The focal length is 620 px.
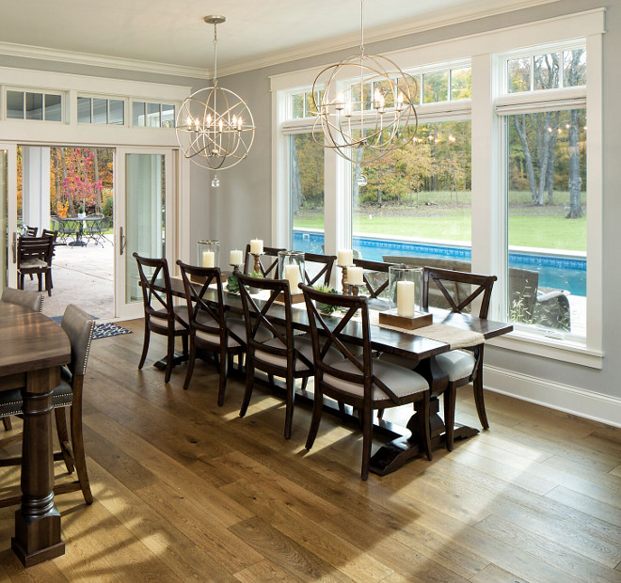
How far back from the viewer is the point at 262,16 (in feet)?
15.9

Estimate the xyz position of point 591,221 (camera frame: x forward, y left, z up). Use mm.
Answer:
(4004, -1810, 452)

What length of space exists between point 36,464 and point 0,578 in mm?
428

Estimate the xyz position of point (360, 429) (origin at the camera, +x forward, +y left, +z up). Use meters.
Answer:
(3.81, -0.31, -0.85)

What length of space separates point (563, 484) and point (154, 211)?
5.44 m

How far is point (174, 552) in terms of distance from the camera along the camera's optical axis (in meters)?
2.54

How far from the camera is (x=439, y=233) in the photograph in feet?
16.9

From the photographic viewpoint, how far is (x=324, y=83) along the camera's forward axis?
5832 millimetres

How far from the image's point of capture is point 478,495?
3.03m

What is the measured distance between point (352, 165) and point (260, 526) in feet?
12.5

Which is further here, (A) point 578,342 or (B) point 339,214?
(B) point 339,214

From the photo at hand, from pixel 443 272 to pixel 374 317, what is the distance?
0.65 m

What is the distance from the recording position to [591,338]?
4078mm

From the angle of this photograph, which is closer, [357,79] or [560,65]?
[560,65]

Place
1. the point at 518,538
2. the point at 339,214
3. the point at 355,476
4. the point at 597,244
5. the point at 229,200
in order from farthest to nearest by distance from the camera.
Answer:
1. the point at 229,200
2. the point at 339,214
3. the point at 597,244
4. the point at 355,476
5. the point at 518,538

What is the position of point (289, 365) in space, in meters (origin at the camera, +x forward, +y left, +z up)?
(3.69, 0.13, -0.44)

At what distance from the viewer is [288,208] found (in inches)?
256

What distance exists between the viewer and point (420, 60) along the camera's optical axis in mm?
4953

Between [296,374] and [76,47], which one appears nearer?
[296,374]

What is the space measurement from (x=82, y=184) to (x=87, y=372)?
38.7 ft

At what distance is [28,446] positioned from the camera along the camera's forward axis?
2486mm

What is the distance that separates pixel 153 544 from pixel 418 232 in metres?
3.51

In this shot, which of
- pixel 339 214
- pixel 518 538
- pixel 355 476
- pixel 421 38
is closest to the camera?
pixel 518 538
